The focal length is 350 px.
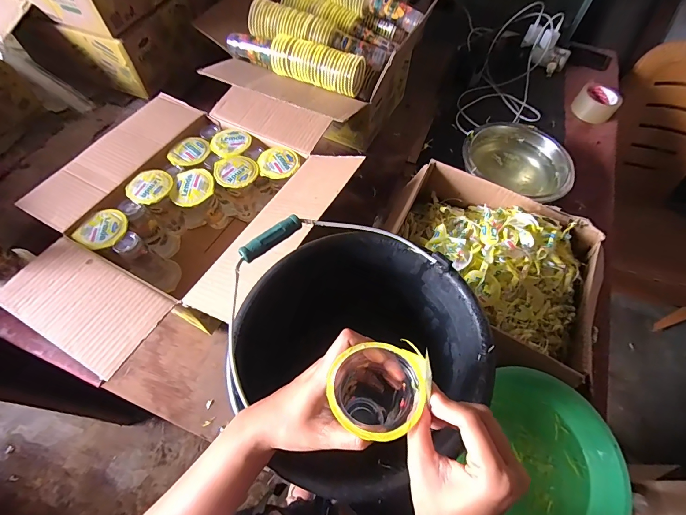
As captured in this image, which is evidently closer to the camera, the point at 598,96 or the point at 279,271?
the point at 279,271

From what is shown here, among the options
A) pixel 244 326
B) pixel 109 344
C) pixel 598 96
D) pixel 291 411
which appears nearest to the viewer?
pixel 291 411

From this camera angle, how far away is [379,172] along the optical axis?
797 mm

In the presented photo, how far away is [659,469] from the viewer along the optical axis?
3.233 feet

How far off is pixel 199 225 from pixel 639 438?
5.133ft

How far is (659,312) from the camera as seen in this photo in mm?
1297

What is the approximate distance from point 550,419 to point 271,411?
17.30 inches

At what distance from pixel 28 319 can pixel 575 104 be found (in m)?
1.23

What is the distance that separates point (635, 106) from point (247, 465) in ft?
5.09

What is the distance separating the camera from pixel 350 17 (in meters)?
0.75

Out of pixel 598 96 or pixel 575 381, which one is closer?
pixel 575 381

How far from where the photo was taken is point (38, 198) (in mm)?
595

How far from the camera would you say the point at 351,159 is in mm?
570

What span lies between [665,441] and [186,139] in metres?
1.70

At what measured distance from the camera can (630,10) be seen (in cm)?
128.7

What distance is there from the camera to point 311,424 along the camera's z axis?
27.5 centimetres

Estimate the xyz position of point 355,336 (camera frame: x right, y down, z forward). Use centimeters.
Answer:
(1.1, 6.6, 29.2)

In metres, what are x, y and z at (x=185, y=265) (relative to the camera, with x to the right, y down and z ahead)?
(-0.305, 0.016, 0.672)

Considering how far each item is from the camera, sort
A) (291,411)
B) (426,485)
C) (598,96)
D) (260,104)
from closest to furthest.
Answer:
1. (426,485)
2. (291,411)
3. (260,104)
4. (598,96)

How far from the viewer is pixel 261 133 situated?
2.211 ft

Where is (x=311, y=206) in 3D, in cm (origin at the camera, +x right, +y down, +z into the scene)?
(-4.8, -7.7, 52.6)

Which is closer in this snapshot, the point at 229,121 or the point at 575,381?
the point at 575,381

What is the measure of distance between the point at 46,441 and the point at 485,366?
1391mm
